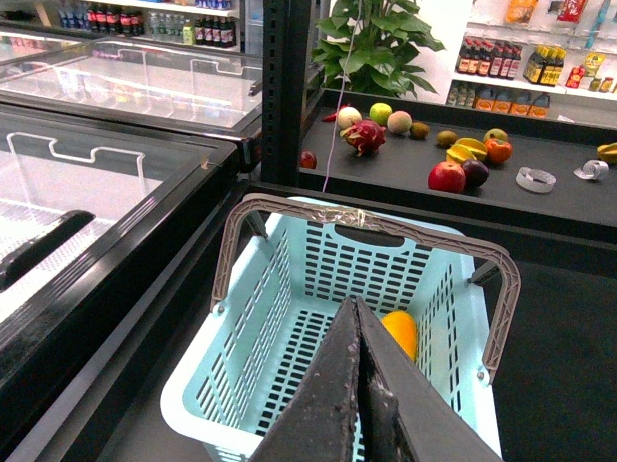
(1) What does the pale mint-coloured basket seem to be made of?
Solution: Plastic
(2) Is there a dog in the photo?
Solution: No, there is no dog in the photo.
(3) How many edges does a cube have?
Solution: Twelve
(4) Estimate depth: the basket located at [290, 290]. (in centimeters)
Solution: 67.9 cm
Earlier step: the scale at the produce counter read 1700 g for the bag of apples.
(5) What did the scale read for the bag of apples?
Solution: 1700 g
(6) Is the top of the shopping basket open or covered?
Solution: Open
